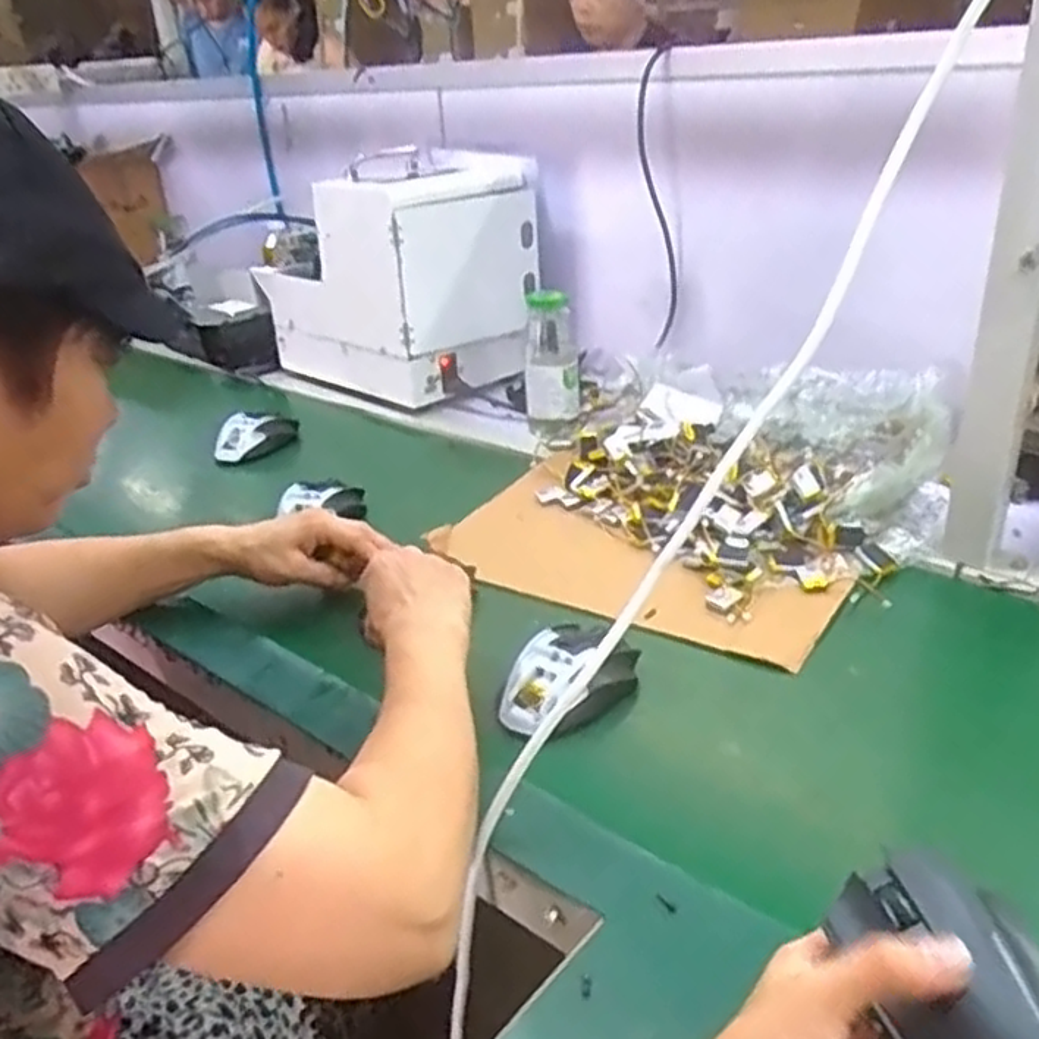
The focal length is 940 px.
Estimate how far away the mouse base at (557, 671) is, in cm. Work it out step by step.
Edges: (504, 684), (637, 684)
Real size ≈ 9.3 cm
Size in the image = 637 − 504 = 133 px
Distance = focal length × real size ÷ size in the image = 940 × 9.3 ÷ 133 = 65.7 cm
